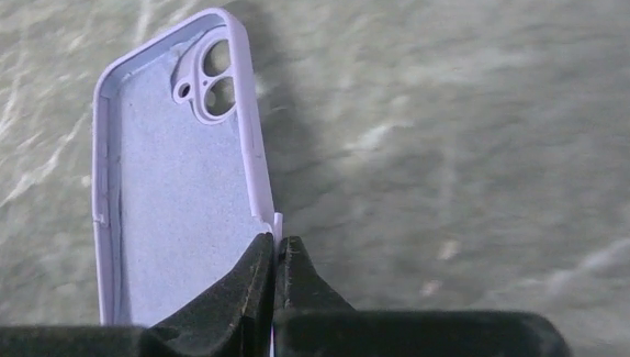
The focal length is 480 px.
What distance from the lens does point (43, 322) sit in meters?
0.23

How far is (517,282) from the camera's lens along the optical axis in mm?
149

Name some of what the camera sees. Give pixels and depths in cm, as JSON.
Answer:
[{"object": "phone case", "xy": [177, 182], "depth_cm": 17.8}]

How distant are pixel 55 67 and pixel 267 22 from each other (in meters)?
0.12

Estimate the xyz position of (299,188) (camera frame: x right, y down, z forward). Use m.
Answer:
(-0.006, 0.004, 0.178)

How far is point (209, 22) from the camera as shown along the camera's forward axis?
180 millimetres

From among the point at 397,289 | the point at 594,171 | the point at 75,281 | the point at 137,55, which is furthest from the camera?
the point at 75,281

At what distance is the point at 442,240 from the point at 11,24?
240 mm

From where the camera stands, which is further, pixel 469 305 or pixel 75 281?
pixel 75 281

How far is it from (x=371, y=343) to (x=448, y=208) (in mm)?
130

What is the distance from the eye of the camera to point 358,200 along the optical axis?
0.17 metres

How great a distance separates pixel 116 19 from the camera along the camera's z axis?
214mm

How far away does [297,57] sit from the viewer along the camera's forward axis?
0.18 metres

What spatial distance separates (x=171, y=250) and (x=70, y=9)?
13.6 centimetres

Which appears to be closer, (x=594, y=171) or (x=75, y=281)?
(x=594, y=171)

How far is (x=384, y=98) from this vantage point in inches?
6.53

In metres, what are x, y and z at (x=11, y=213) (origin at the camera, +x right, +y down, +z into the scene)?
(-0.157, 0.018, 0.239)

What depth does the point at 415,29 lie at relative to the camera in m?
0.16
